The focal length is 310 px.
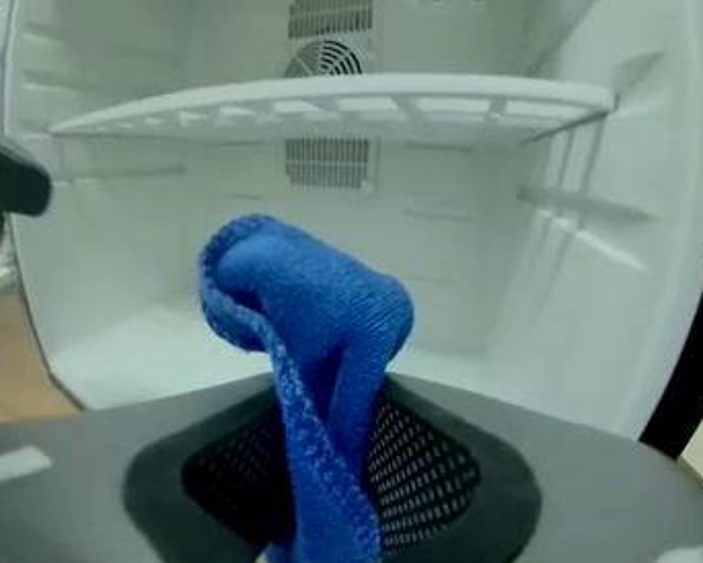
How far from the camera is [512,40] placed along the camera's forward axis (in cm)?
18.3

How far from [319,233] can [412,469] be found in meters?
0.257

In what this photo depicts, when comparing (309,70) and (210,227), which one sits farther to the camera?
(210,227)

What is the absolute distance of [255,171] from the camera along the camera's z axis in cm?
31.4

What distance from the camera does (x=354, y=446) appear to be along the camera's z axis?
0.093 meters

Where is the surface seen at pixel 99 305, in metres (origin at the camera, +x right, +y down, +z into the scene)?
(-0.251, 0.034, 0.264)

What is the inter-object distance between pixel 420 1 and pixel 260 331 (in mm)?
287

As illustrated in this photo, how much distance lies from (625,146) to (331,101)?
0.106 meters

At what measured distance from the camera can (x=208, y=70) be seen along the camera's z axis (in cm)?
28.2

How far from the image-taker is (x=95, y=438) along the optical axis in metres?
0.054

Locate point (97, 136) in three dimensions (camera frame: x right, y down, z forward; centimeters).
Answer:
(-23.6, -12.3, 21.5)

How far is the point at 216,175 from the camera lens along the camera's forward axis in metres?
0.332

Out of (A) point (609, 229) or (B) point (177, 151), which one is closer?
(A) point (609, 229)

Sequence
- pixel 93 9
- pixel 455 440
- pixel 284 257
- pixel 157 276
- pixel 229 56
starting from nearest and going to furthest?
1. pixel 455 440
2. pixel 284 257
3. pixel 93 9
4. pixel 229 56
5. pixel 157 276

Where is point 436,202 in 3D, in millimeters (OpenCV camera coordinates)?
(76, -68, 263)

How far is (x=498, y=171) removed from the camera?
0.233 meters

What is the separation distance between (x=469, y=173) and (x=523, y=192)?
0.181ft

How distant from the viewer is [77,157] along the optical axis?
20.4 centimetres

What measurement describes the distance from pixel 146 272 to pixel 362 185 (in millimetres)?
256

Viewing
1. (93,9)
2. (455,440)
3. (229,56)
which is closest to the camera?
(455,440)

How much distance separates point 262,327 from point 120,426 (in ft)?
0.156

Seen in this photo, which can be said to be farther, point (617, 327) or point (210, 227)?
point (210, 227)

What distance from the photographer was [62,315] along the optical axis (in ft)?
0.744
